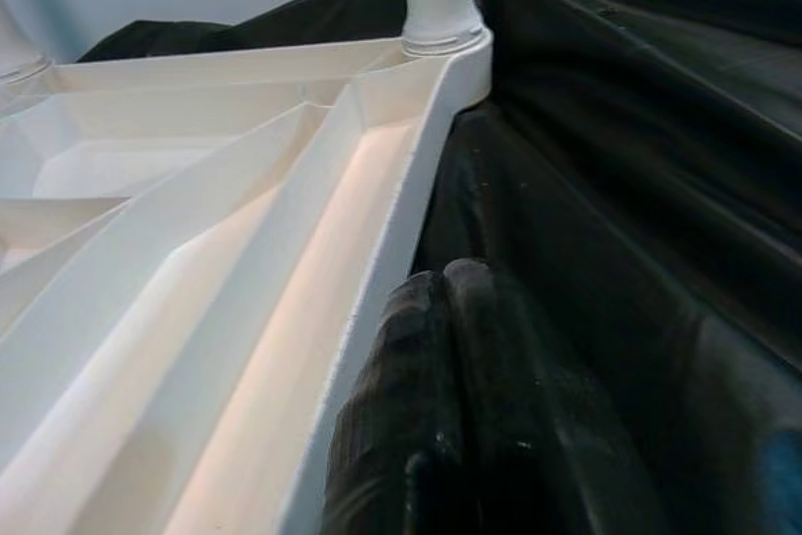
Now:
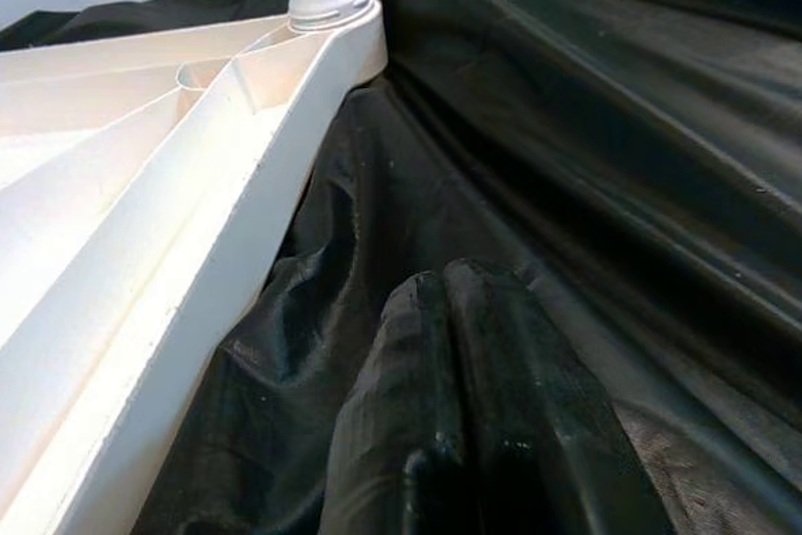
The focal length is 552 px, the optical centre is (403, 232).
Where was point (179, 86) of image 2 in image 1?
[304, 101]
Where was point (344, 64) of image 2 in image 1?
[457, 87]
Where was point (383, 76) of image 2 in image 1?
[489, 101]
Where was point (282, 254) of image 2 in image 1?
[419, 268]
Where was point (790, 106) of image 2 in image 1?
out of view
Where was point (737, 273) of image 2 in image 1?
out of view
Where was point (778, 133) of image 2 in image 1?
out of view
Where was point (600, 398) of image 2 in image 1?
on the gripper
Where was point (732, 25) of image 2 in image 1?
out of view
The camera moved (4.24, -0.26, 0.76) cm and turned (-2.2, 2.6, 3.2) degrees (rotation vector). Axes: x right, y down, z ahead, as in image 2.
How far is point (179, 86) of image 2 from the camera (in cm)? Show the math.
Match in image 1: (304, 101)
Lens distortion: small
Without the rotation = (304, 101) rotated by (2.2, -2.6, -3.2) degrees = (269, 84)
Disparity in x = 269 - 179 = 90 px
Pixels from centre = 269 - 403 = -134 px
Depth = (focal length * move right - pixels from centre * move ahead) / disparity = (552 * 4.24 - (-134) * 0.76) / 90 = (2340.48 - (-101.84)) / 90 = 2442.32 / 90 = 27.1 cm
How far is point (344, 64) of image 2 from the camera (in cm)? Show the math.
Match in image 1: (457, 87)
Lens distortion: small
Without the rotation = (457, 87) rotated by (2.2, -2.6, -3.2) degrees = (423, 62)
Disparity in x = 423 - 344 = 79 px
Pixels from centre = 423 - 403 = 20 px
Depth = (focal length * move right - pixels from centre * move ahead) / disparity = (552 * 4.24 - 20 * 0.76) / 79 = (2340.48 - 15.2) / 79 = 2325.28 / 79 = 29.4 cm
